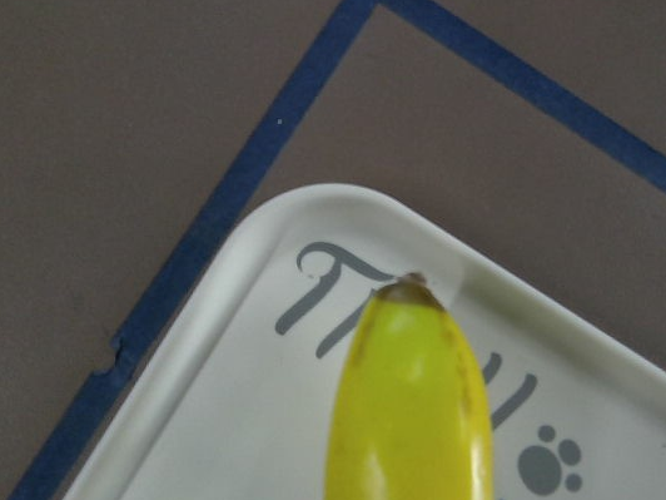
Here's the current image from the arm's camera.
If you stretched a string from point <55, 354> straight to point <185, 496>, how long would it be? Tell me briefly.
Just about 2 inches.

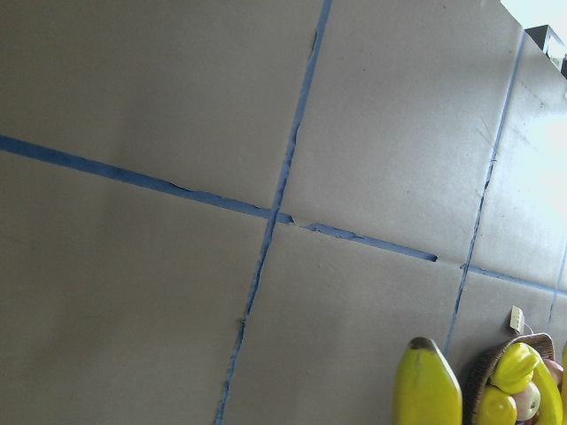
If you stretched a string from point <177, 91> straight to point <189, 229>, how long would it be? Tell me briefly.
Just about 5 inches.

